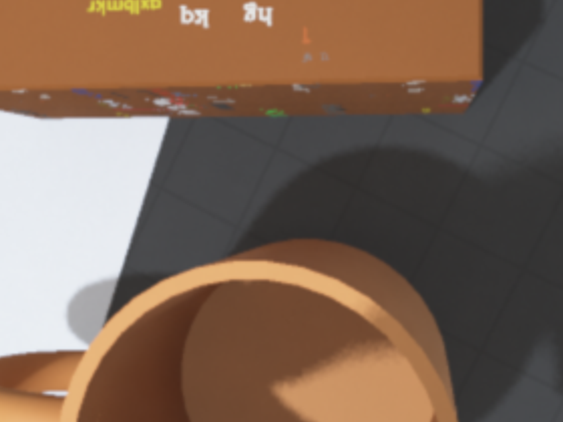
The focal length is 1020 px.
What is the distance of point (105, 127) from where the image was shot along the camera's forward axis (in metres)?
0.270

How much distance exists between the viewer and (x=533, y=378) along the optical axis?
0.844 feet

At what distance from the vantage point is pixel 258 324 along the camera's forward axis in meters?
0.261

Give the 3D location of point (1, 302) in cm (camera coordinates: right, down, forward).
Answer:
(-7.6, 2.5, 27.5)

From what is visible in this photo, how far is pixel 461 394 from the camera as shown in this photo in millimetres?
259

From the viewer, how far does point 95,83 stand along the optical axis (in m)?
0.192

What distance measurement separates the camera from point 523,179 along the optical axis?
257mm

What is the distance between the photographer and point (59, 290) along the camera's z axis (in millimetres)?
272

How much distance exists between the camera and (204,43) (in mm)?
189

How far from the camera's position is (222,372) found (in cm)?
26.3
